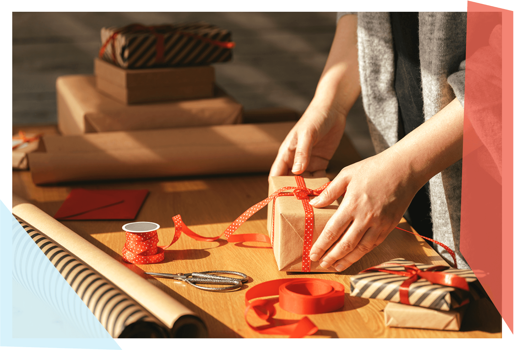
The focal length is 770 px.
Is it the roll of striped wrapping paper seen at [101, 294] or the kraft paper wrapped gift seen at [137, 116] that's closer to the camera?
the roll of striped wrapping paper
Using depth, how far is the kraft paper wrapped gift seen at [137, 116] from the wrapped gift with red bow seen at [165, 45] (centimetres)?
about 15.7 centimetres
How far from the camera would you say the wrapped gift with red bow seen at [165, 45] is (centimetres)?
about 152.5 centimetres
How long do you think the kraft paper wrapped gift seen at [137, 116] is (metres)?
about 0.364 metres
